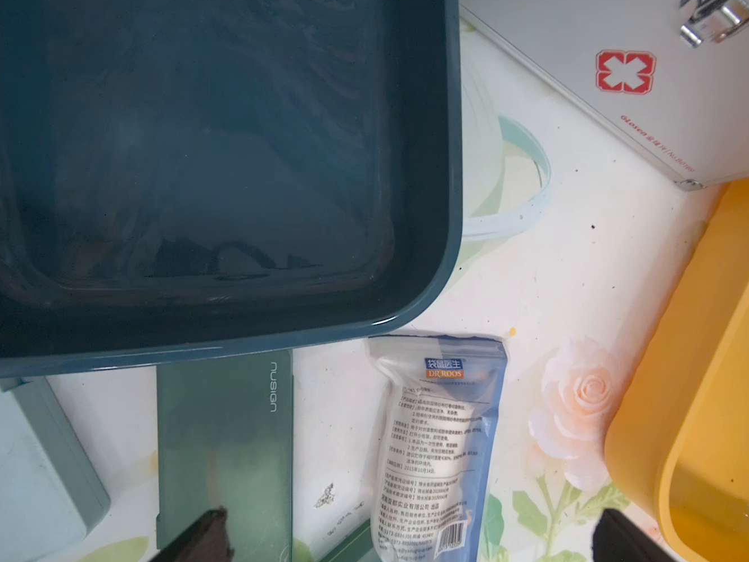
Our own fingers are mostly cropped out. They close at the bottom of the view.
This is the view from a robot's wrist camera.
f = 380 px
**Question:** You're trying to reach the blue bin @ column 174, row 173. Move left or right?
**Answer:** For the blue bin @ column 174, row 173, it's left.

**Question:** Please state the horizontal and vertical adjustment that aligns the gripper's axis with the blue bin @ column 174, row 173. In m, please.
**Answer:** You'd move 0.135 m to the left and 0.060 m up.

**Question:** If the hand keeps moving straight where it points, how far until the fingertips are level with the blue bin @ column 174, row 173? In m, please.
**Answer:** 0.162 m along the approach axis.

